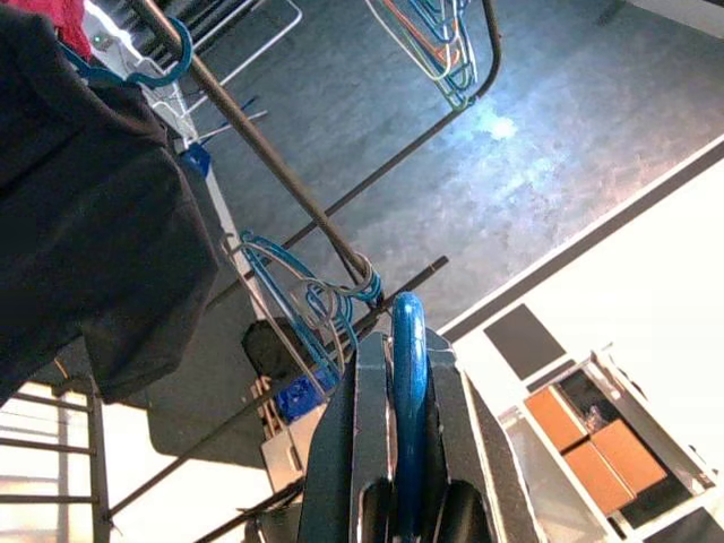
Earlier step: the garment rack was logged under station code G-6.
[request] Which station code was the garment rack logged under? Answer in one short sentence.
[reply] The garment rack was logged under station code G-6.
[request] How far is the point at 420,398 from where the picture was taken?
[reply] 0.080 metres
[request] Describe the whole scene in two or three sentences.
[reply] A tilted view from a gripper shows a clothes rack with metal rails standing on a grey floor, with dark clothing hanging on the left and bunches of empty hangers on the rails. The gripper's dark jaws are at the bottom, with a shiny blue curved piece between them. Off to the right is a white area with brown boxes in an open-sided unit.
[request] Can you tell me whether the point at 67,475 or the blue hook located at 407,375 is closer to the camera?
[reply] the blue hook located at 407,375
[request] Please tell me the depth of the point at 96,463 as seen from the camera.
[reply] 1.114 metres
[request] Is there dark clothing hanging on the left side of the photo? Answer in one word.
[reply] Yes
[request] How far does the camera sit from the point at 431,398?
[reply] 0.081 metres
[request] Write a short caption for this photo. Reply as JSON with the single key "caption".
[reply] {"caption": "A gripper holding a blue item beside a clothes rack with hangers and dark clothing"}
